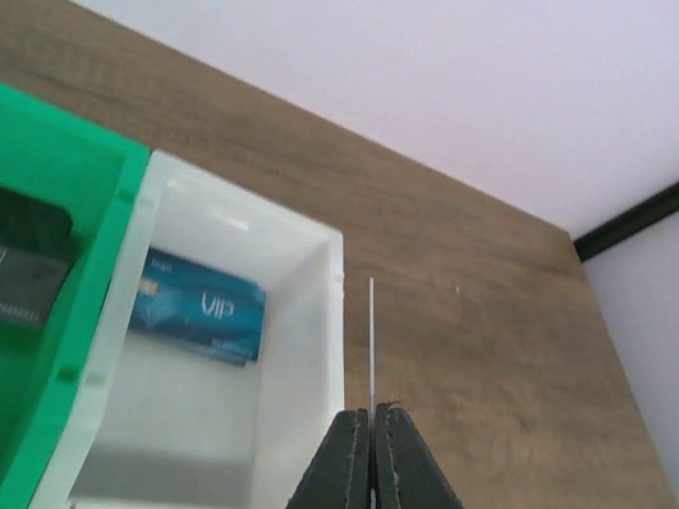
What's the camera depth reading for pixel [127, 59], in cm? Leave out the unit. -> 39.7
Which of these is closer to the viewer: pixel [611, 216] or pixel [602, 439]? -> pixel [602, 439]
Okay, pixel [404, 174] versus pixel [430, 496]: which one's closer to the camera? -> pixel [430, 496]
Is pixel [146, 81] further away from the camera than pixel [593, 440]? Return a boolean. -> False
